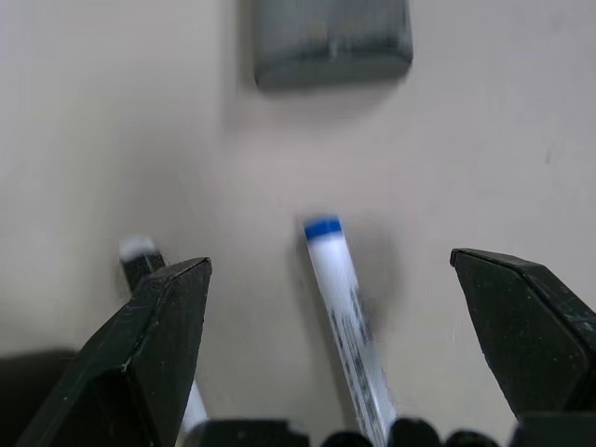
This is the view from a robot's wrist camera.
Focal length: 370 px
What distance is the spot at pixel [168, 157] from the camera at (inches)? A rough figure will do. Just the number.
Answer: 5
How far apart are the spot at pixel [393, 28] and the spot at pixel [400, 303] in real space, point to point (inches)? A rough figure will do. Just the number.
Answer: 3
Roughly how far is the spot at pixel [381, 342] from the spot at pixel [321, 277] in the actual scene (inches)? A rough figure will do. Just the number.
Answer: 1
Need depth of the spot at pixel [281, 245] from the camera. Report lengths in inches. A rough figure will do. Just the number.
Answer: 5
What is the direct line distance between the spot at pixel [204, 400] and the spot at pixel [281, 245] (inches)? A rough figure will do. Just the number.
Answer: 2
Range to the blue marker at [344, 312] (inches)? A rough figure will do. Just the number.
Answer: 5
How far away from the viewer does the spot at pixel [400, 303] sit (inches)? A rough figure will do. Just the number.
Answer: 5
